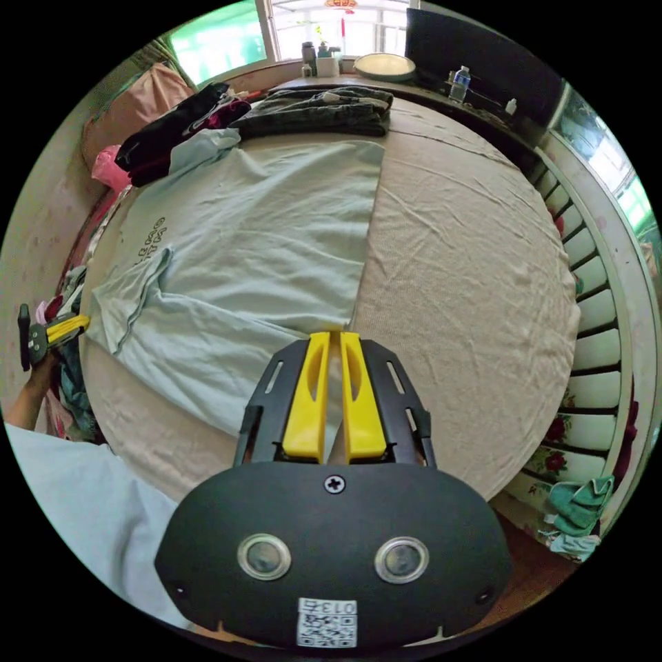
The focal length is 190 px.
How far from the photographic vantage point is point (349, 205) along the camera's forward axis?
0.21 meters

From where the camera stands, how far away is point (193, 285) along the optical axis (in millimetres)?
195

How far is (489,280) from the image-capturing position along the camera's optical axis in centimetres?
18.8

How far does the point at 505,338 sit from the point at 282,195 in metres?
0.34

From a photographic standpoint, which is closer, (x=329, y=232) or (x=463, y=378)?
(x=463, y=378)

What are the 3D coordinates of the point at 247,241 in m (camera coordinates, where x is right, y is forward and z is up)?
(-0.101, 0.203, 0.114)

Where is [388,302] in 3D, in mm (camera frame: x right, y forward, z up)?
(57, 186, 34)

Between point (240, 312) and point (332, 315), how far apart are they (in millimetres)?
95

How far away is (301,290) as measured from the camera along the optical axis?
0.19 m

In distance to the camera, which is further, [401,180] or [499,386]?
[401,180]

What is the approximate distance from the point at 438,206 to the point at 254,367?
0.31 meters

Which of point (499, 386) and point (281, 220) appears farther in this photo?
point (281, 220)

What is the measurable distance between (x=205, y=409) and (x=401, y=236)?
11.37 inches

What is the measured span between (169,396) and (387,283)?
274 mm

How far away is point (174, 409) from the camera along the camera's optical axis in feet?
0.56

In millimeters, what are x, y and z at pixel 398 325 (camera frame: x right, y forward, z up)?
(65, 181, 11)

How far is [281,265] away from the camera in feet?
0.64

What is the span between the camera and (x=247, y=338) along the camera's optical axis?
17.7cm

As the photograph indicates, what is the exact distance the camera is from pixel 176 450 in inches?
6.38

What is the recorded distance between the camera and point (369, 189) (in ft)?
0.72

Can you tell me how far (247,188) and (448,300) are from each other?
32.4 centimetres
